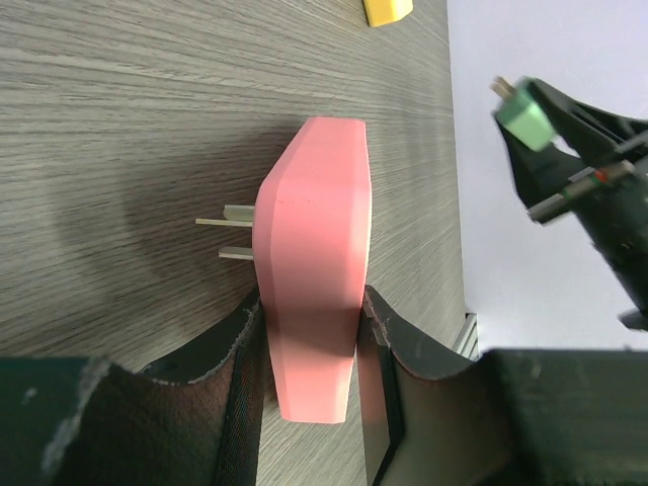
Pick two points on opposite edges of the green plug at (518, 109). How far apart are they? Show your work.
Real size: about 6.5 cm
Edge pixels: (503, 78), (538, 151)
Size in pixels = sqrt((538 - 503)^2 + (151 - 78)^2) = 81 px
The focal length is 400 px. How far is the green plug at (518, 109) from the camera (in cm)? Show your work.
Distance = focal length * real size / size in pixels = 400 * 6.5 / 81 = 32.1 cm
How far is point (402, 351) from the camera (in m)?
0.085
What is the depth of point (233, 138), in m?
0.172
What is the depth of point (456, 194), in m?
0.532
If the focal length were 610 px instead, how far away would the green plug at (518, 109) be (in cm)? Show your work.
Distance = focal length * real size / size in pixels = 610 * 6.5 / 81 = 49.0 cm
